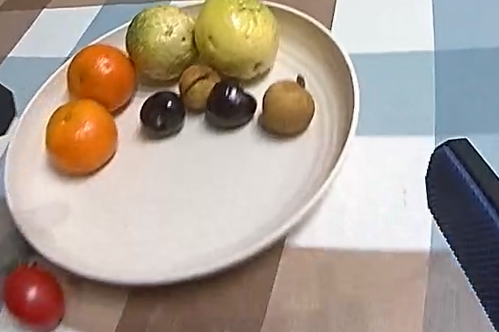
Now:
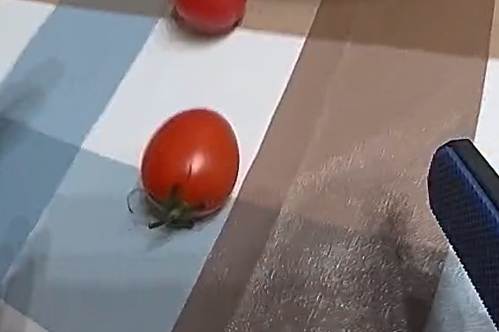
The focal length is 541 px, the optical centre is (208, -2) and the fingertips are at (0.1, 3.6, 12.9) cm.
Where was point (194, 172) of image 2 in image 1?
out of view
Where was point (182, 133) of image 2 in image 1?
out of view
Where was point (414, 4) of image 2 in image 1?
[201, 314]
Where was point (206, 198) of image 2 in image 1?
out of view
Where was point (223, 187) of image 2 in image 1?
out of view
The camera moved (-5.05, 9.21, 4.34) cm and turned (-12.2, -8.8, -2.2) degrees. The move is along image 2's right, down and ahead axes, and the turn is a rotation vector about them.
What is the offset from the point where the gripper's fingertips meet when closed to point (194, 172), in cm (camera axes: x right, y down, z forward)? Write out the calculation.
Match in image 1: out of view, so can't triangulate
Estimated depth ≈ 14.7 cm
Right of the camera ≈ -0.4 cm
Down from the camera ≈ 4.9 cm
From the fingertips = (right, down, depth) − fingertips = (-0.4, 4.9, 14.7) − (0.1, 3.6, 12.9) = (-0.5, 1.3, 1.8) cm
Between the fingers? maybe
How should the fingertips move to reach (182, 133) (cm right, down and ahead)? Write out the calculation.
Match in image 1: out of view, so can't triangulate
Estimated depth ≈ 15.5 cm
Right of the camera = (x − centre x) × depth ÷ focal length = (182 − 208) × 15.5 ÷ 541 = -0.7 cm
Down from the camera = (y − centre y) × depth ÷ focal length = (133 − (-2)) × 15.5 ÷ 541 = 3.9 cm
From the fingertips = (right, down, depth) − fingertips = (-0.7, 3.9, 15.5) − (0.1, 3.6, 12.9) = (-0.8, 0.3, 2.6) cm
Between the fingers? no
